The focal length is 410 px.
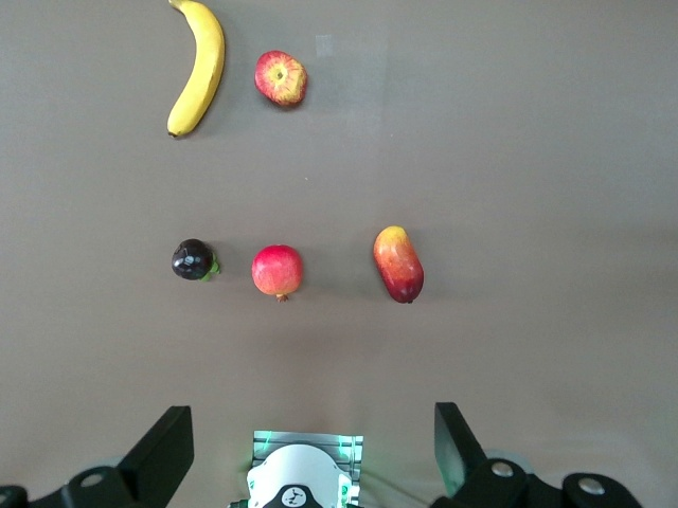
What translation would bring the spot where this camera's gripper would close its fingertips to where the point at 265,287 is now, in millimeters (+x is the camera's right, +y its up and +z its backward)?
(-104, 20, -445)

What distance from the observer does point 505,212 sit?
0.645 m

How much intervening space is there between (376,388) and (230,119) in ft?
1.651

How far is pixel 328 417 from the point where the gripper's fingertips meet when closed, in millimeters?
605

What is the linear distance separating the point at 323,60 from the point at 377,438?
0.636 metres

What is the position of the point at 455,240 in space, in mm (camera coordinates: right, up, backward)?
(180, 29, -655)

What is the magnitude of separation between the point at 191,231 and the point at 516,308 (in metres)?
0.546

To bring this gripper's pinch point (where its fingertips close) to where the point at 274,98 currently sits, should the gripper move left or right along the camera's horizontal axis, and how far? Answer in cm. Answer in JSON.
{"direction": "left", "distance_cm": 8.2}

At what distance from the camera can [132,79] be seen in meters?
0.600

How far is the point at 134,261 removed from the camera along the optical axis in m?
0.661

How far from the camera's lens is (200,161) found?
627mm

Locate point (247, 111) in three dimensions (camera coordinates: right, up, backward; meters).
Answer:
(-0.142, 0.220, -0.612)

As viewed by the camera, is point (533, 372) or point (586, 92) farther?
point (533, 372)

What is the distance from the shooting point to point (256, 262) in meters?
0.610

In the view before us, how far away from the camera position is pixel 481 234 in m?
0.653

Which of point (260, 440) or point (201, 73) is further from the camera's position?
point (260, 440)

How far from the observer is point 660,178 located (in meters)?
0.635

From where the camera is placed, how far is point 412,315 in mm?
684

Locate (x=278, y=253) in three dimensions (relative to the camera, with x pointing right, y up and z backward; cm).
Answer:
(-9.5, 0.8, -60.9)

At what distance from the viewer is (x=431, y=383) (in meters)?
0.713

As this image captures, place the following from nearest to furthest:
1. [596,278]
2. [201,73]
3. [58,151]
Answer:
[201,73], [58,151], [596,278]

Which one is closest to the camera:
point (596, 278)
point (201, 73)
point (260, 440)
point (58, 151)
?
point (201, 73)

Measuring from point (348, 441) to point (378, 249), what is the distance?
36.8 centimetres

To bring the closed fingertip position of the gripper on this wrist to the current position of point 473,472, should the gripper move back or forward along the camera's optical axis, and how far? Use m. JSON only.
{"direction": "back", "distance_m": 0.055}

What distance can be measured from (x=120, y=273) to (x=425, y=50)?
0.588 meters

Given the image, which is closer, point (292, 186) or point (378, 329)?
point (292, 186)

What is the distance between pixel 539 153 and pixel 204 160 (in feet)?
1.681
